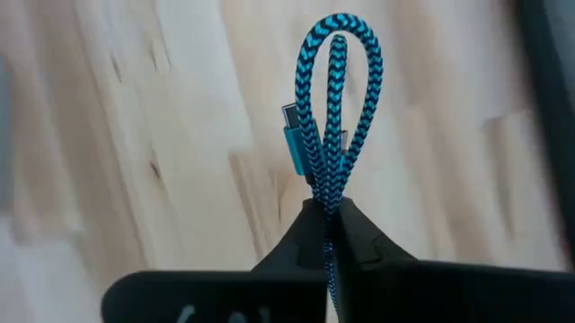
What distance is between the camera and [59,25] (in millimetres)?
209

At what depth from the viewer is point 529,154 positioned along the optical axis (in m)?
0.243

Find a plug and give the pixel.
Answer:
(296, 135)

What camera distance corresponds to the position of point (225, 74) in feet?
0.722

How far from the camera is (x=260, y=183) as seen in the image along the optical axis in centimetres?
22.0

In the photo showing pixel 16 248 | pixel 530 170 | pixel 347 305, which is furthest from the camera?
pixel 530 170

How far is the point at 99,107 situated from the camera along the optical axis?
0.688 ft

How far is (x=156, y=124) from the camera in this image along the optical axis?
0.214m

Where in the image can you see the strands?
(330,190)

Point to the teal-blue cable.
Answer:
[337,90]

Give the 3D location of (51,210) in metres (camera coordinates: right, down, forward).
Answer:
(-0.171, 0.034, 0.204)

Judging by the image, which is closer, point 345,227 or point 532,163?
point 345,227

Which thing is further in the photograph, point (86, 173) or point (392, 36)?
point (392, 36)

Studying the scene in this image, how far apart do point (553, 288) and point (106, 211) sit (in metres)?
0.240

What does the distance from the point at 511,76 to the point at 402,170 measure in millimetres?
128

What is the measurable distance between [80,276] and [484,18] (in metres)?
0.377

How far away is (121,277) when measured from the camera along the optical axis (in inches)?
8.15

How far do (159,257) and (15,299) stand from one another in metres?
0.099

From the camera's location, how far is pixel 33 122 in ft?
0.672

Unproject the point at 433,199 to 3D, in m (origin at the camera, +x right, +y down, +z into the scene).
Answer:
(0.115, 0.030, 0.233)
